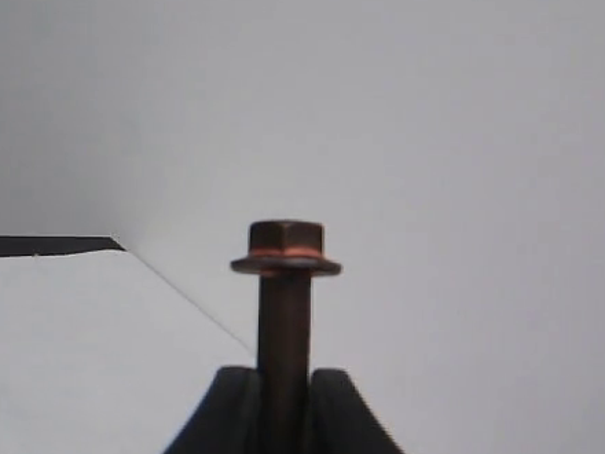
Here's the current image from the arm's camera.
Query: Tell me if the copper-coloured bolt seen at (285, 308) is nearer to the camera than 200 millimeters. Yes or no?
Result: Yes
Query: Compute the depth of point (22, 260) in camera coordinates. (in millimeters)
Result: Estimated at 674 millimeters.
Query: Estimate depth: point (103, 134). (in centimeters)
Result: 82.8 centimeters from the camera.
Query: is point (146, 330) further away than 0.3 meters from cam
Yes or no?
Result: Yes
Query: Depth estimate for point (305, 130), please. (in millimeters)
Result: Looks like 711 millimeters.
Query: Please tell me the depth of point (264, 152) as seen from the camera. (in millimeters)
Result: That's 735 millimeters.
